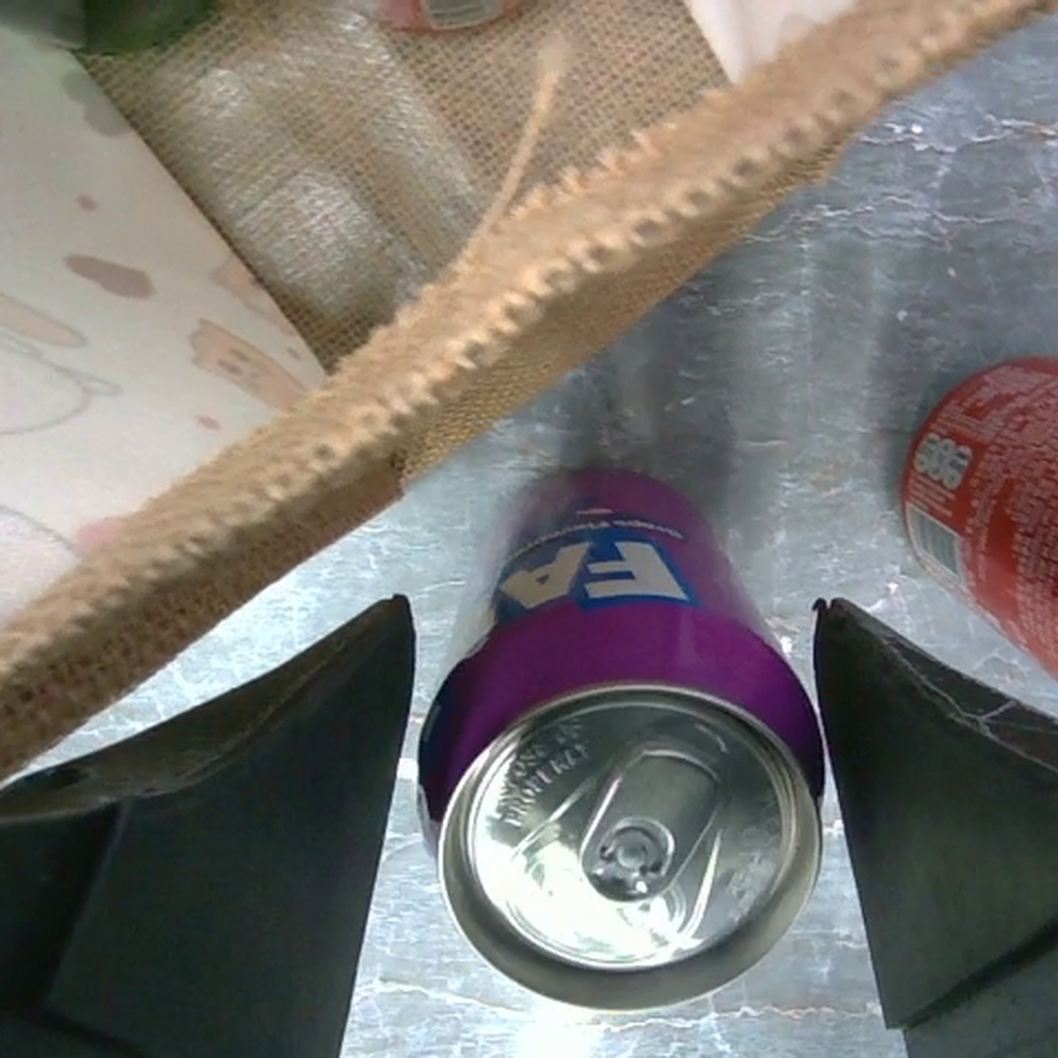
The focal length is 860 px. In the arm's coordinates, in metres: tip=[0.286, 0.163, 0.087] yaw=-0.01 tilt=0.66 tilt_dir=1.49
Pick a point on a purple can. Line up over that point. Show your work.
Purple can: pixel (624, 750)
Going straight down, the gripper lands at: (613, 629)
Error right in the image ≈ -0.001 m
Error up in the image ≈ -0.002 m
Image right, in the arm's axes = (cos(yaw), sin(yaw)) = (cos(-0.01), sin(-0.01)) = (1.000, -0.010)
Image up, in the arm's axes = (-sin(yaw), cos(yaw)) = (0.010, 1.000)
Move = error right × image right + error up × image up = -0.001 × (1.000, -0.010) + (-0.002) × (0.010, 1.000) = (-0.001, -0.002) m
New position = tip + move = (0.286, 0.163) + (-0.001, -0.002) = (0.285, 0.161) m
Distance to move = √((-0.001)² + (-0.002)²) = 0.002 m
Lined up already (within 0.02 m)? 0.002 < 0.02, so yes
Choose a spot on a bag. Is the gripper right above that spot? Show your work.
Bag: pixel (468, 309)
Going straight down, the gripper lands at: (613, 629)
Error right in the image ≈ -0.016 m
Error up in the image ≈ 0.053 m
Image right, in the arm's axes = (cos(yaw), sin(yaw)) = (cos(-0.01), sin(-0.01)) = (1.000, -0.010)
Image up, in the arm's axes = (-sin(yaw), cos(yaw)) = (0.010, 1.000)
Move = error right × image right + error up × image up = -0.016 × (1.000, -0.010) + 0.053 × (0.010, 1.000) = (-0.015, 0.053) m
New position = tip + move = (0.286, 0.163) + (-0.015, 0.053) = (0.271, 0.216) m
Distance to move = √((-0.015)² + 0.053²) = 0.055 m
Lined up (within 0.02 m)? 0.055 ≥ 0.02, so no
